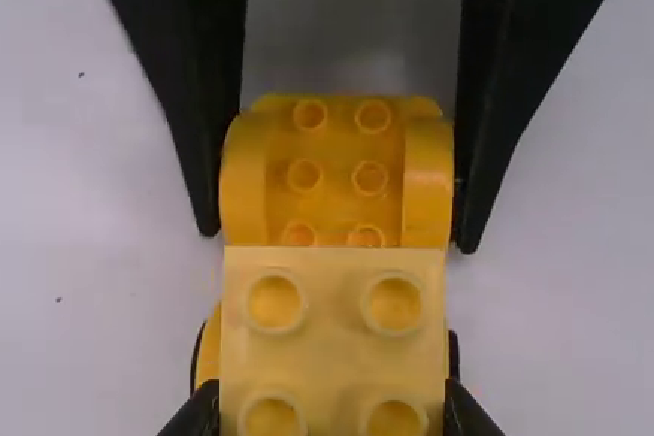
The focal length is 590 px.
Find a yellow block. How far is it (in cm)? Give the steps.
Pixel: (333, 332)
Edges: (221, 394), (443, 397)
Size in the image = √((443 - 221)² + (397 - 394)²) = 222 px
True size ≈ 3.2 cm
Distance = focal length × true size / size in the image = 590 × 3.2 / 222 = 8.5 cm
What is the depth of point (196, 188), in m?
0.143
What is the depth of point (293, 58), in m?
0.179
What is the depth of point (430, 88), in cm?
17.3
